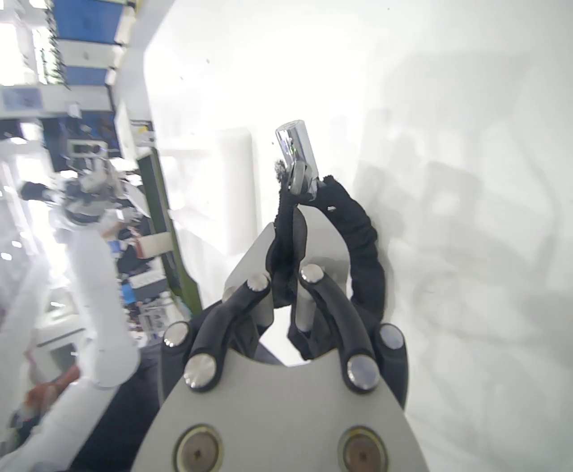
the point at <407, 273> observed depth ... 166 millimeters
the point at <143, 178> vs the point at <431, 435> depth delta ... 704 millimeters
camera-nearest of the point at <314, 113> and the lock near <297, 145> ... the lock near <297, 145>
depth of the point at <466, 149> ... 120 millimeters
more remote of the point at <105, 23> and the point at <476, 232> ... the point at <105, 23>
